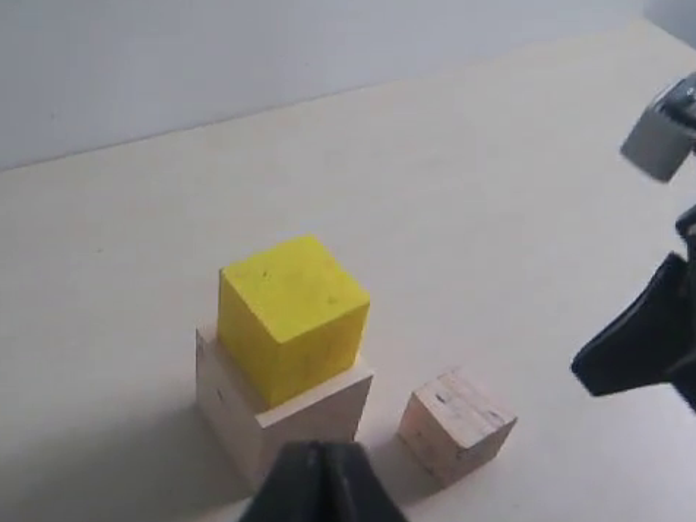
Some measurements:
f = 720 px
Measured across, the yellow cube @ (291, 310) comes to 86mm.
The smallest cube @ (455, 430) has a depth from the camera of 445mm.
